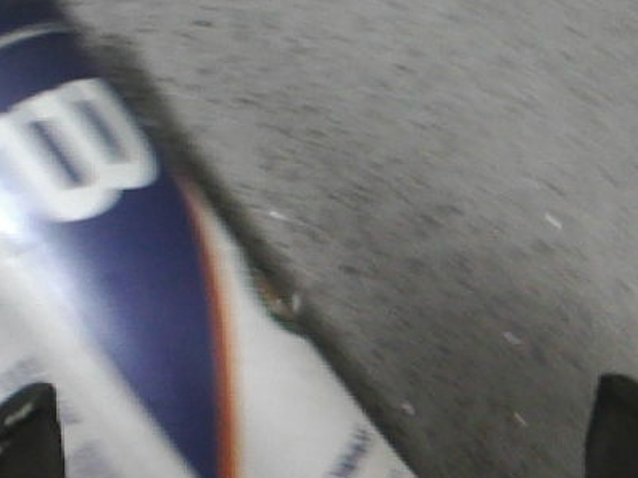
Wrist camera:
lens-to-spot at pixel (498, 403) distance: 274 mm
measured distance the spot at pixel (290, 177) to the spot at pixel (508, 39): 92 mm
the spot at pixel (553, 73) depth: 279 mm
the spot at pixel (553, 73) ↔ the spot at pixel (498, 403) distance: 117 mm
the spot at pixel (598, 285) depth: 281 mm
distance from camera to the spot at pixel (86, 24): 250 mm
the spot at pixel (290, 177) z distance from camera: 261 mm
